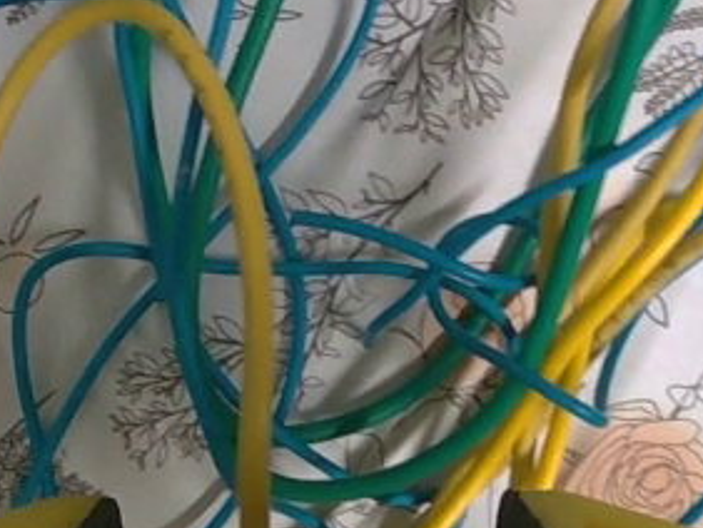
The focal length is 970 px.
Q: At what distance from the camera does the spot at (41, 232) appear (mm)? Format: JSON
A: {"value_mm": 130}
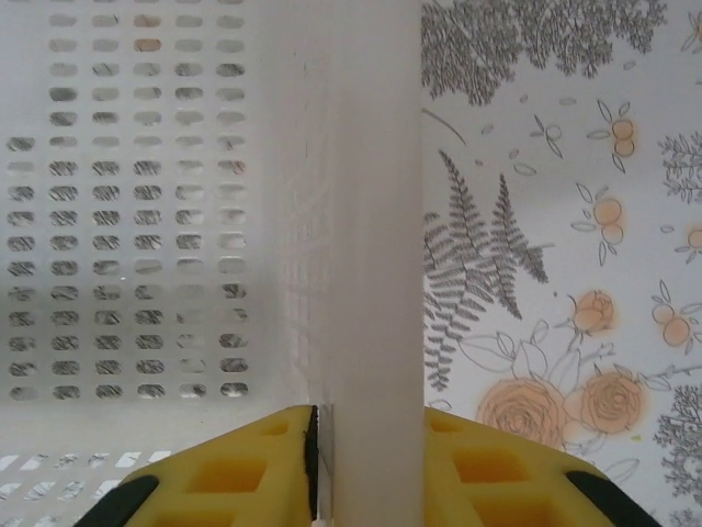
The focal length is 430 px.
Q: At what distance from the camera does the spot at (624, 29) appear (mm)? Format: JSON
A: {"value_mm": 188}
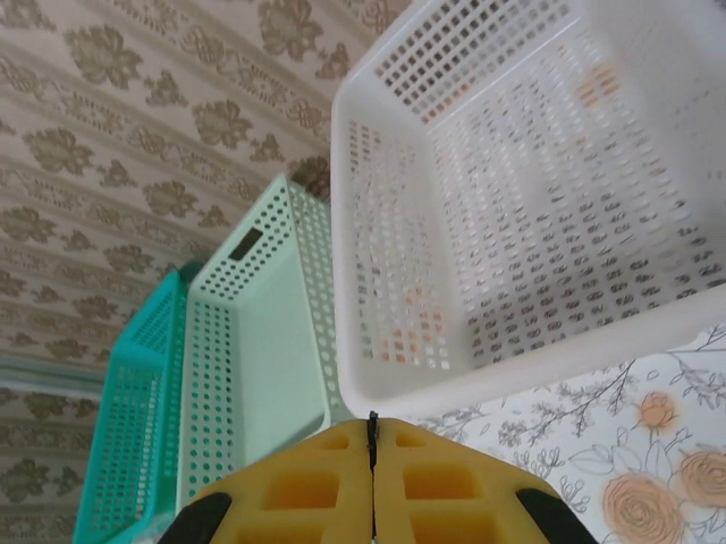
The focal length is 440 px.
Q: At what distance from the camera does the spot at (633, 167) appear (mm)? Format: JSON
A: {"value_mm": 305}
